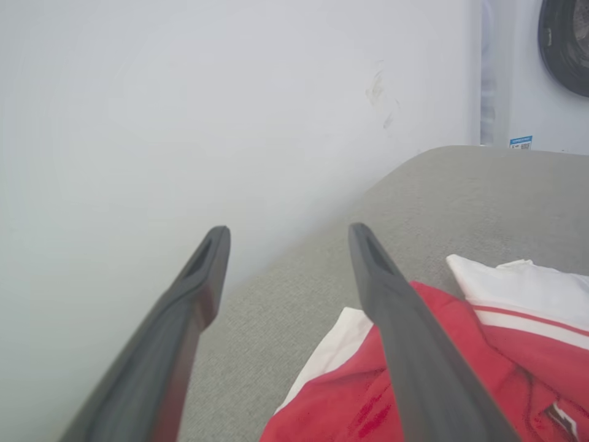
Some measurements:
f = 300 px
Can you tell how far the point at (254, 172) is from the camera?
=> approx. 55.1 centimeters
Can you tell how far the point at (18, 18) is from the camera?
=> approx. 32.6 centimeters
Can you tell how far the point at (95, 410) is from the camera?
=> approx. 5.5 centimeters
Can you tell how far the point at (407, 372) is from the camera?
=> approx. 6.1 centimeters
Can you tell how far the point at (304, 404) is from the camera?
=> approx. 23.2 centimeters
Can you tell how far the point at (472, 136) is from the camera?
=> approx. 101.1 centimeters
